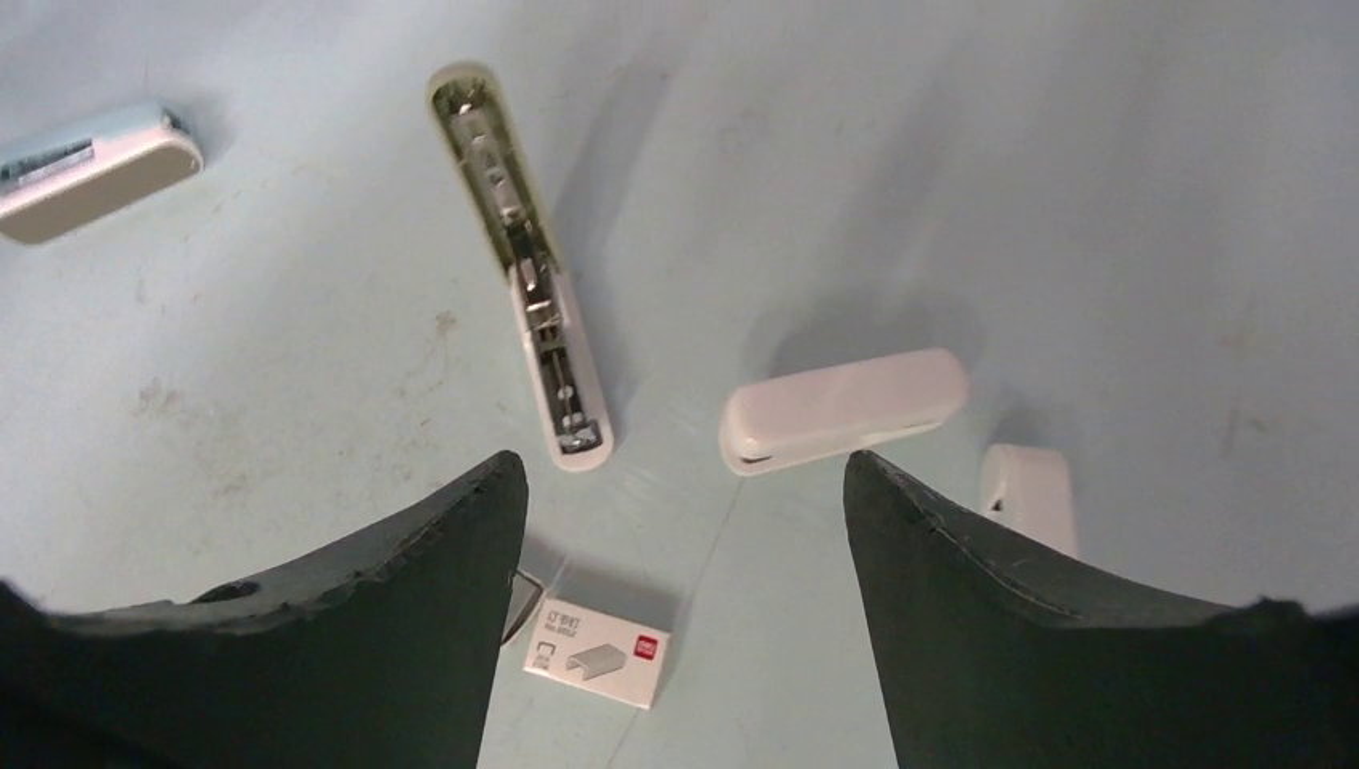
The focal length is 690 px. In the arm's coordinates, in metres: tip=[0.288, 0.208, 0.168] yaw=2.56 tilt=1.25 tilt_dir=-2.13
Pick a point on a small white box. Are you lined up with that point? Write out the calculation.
Small white box: pixel (596, 652)
Spot straight below the gripper: (711, 559)
Gap right in the image: about -0.045 m
Gap up in the image: about -0.038 m
Image right, in the arm's axes = (cos(yaw), sin(yaw)) = (cos(2.56), sin(2.56)) = (-0.836, 0.549)
Image up, in the arm's axes = (-sin(yaw), cos(yaw)) = (-0.549, -0.836)
Move = gap right * image right + gap up * image up = -0.045 * (-0.836, 0.549) + (-0.038) * (-0.549, -0.836) = (0.058, 0.007) m
New position = tip + move = (0.288, 0.208) + (0.058, 0.007) = (0.346, 0.215) m
Length of the move = sqrt(0.058^2 + 0.007^2) = 0.058 m
Lined up (within 0.02 m)? 0.058 >= 0.02, so no
